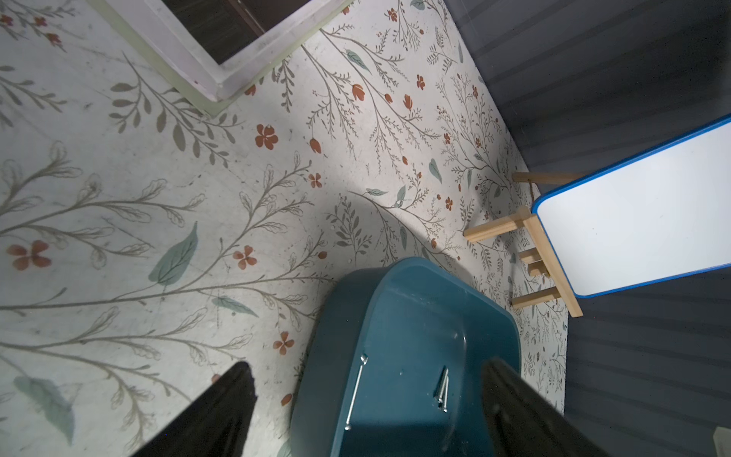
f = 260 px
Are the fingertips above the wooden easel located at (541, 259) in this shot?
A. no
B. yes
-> A
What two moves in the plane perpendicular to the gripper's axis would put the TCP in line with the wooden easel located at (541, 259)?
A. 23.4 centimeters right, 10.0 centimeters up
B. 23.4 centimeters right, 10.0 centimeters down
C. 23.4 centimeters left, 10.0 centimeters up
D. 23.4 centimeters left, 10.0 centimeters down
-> B
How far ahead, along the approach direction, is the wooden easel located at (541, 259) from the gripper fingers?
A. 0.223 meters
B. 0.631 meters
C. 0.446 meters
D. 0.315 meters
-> A
